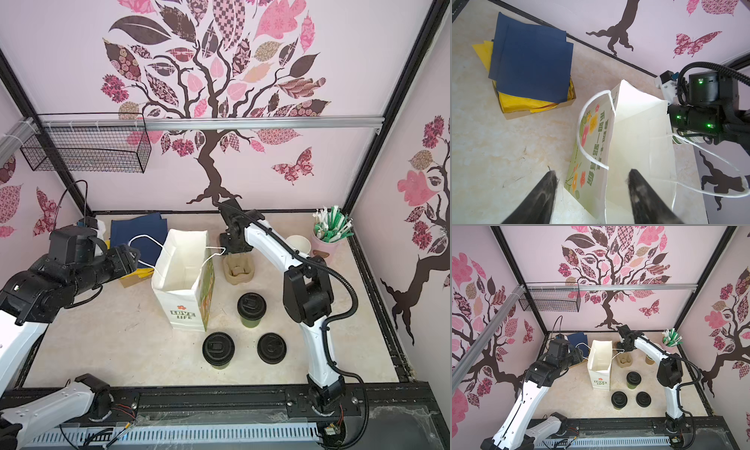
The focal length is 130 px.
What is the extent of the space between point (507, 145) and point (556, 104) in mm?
171

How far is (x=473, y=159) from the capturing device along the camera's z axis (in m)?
0.288

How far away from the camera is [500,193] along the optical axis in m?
0.299

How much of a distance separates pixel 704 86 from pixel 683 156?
0.521 metres

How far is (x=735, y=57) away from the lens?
68.5 cm

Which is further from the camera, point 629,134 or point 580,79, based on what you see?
point 580,79

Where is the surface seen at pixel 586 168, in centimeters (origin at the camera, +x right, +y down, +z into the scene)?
(-3.0, 10.7, 25.8)

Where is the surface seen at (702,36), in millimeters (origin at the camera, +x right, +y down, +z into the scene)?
(454, -319, 587)

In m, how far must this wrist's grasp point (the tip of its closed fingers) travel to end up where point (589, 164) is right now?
0.161

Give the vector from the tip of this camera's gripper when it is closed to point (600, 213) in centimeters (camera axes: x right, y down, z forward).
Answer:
(0.7, 7.4, 6.9)

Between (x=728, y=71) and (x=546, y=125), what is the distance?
1.452 ft

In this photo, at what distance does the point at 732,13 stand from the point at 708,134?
52.0 centimetres

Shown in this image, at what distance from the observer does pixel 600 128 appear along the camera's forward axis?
10.46 inches

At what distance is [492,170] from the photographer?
301mm

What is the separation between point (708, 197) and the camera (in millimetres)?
702

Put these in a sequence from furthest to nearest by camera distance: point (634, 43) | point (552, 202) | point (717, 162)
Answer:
point (717, 162) > point (634, 43) > point (552, 202)

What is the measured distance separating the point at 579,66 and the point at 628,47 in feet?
0.950

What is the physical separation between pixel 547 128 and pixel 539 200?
35.1cm

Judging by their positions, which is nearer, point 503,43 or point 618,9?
point 503,43

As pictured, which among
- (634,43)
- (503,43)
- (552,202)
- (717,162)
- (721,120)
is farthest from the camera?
(717,162)

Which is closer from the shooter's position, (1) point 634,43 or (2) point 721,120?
(2) point 721,120

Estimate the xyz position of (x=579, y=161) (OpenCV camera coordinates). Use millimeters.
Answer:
(-53, 113, 312)

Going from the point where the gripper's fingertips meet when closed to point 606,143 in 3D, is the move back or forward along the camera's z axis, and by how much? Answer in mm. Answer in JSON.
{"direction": "forward", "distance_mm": 112}

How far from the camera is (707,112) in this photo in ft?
0.908

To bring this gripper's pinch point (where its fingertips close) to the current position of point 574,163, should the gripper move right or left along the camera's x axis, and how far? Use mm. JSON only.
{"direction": "left", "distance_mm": 73}

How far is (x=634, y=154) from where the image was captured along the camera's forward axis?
1.020ft

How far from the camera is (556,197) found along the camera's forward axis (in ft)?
1.165
